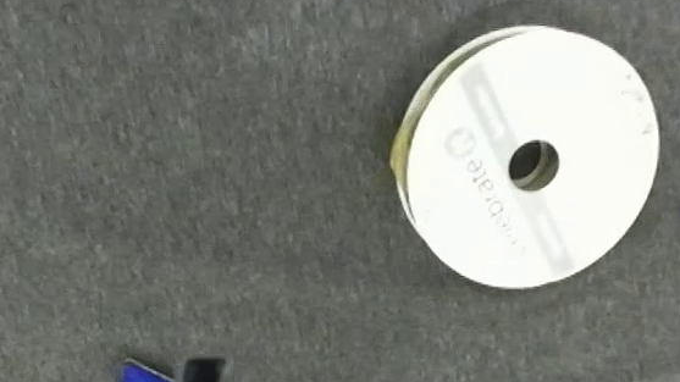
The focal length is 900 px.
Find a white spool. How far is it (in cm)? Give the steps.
Position in the image: (532, 89)
Endpoints: (432, 249), (622, 59)
Apparent span = √((622 − 432)² + (249 − 59)²) = 269 px
True span ≈ 10.1 cm
Distance from the camera = focal length × true span / apparent span = 900 × 10.1 / 269 = 33.8 cm
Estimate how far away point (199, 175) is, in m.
0.360
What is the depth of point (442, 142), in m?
0.344
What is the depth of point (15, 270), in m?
0.366
